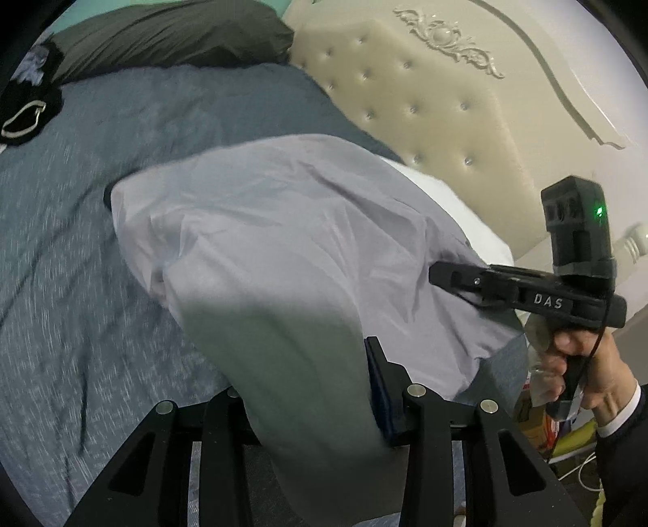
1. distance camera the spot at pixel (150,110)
31.3 cm
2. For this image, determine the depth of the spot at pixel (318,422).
6.9 cm
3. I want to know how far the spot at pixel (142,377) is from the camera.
15.0 cm
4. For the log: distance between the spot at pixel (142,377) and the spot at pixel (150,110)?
47.8 cm
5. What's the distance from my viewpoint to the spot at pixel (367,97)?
57.3 cm
